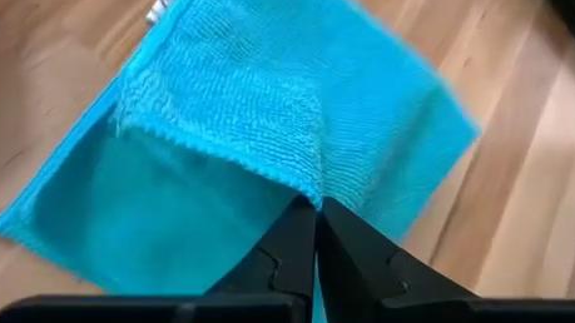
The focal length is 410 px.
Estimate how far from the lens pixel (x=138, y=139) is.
16.2 cm.
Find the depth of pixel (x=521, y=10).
29.8 cm.
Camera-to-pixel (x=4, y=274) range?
14.4 cm.
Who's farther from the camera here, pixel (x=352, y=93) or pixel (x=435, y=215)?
Pixel (x=435, y=215).
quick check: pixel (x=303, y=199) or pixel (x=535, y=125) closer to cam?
Pixel (x=303, y=199).
